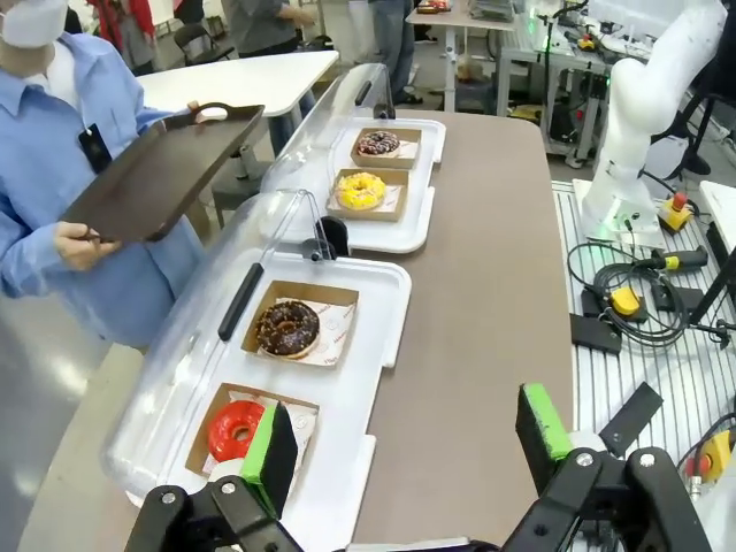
Between the red donut seen at (234, 428) and the spot at pixel (102, 530), the distance is 23.2 cm.
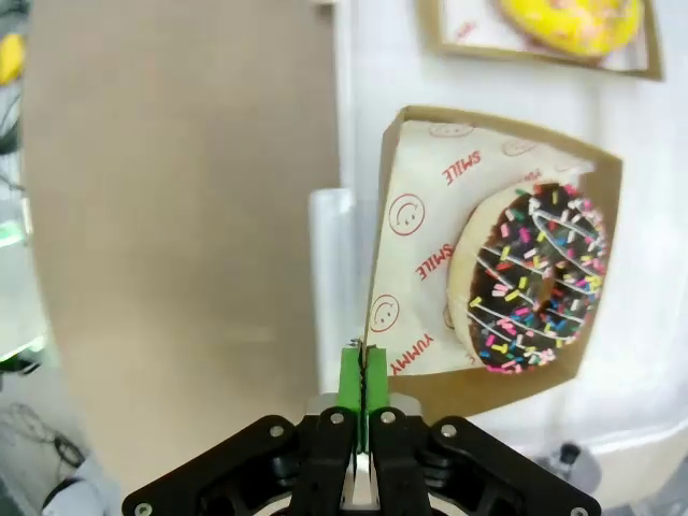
Between the spot at pixel (174, 101) and the sprinkled donut seen at (534, 277), the distance is 22.3 cm.
